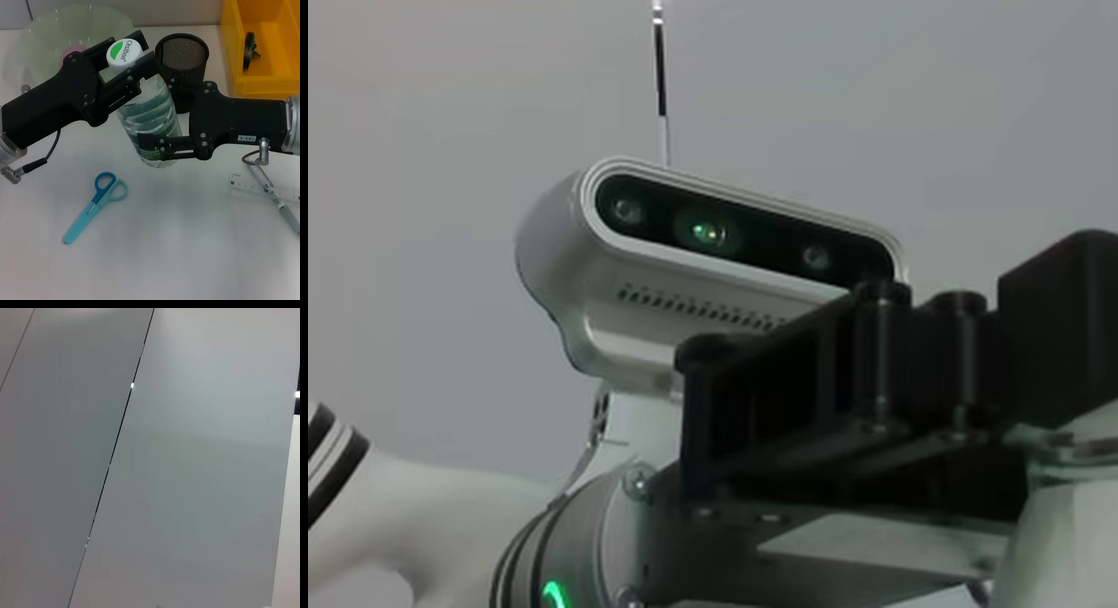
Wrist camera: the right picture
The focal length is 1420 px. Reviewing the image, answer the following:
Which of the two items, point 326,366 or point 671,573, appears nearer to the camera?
point 671,573

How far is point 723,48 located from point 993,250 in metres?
0.19

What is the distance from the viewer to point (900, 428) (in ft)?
0.49

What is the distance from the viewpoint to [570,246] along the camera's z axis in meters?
0.30

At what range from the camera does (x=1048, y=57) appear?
2.588 feet

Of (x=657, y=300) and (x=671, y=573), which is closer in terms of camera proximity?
(x=671, y=573)

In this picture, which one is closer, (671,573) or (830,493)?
(830,493)

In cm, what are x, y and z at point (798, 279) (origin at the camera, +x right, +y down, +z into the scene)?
(1.9, -0.6, 31.5)

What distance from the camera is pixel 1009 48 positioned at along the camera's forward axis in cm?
78.8

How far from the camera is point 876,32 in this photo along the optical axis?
0.79m

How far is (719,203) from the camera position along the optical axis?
1.016 ft

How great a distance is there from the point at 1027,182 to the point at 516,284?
288 millimetres

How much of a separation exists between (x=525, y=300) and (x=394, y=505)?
14.91 inches

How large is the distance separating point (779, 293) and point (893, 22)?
1.653 ft

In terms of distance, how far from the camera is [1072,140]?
792mm

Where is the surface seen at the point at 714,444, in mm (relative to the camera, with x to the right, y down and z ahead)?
(0, 17, 170)

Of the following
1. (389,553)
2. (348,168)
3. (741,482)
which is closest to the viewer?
(741,482)

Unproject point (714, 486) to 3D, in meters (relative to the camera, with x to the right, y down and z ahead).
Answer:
(0.000, 0.022, 0.169)

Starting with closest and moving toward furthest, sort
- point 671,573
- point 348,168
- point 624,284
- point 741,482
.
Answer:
point 741,482 → point 671,573 → point 624,284 → point 348,168

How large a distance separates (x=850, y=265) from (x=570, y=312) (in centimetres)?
6.4

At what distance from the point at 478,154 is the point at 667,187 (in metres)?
0.50

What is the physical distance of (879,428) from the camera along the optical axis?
0.15m

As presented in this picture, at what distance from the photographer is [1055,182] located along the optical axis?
79.4 centimetres
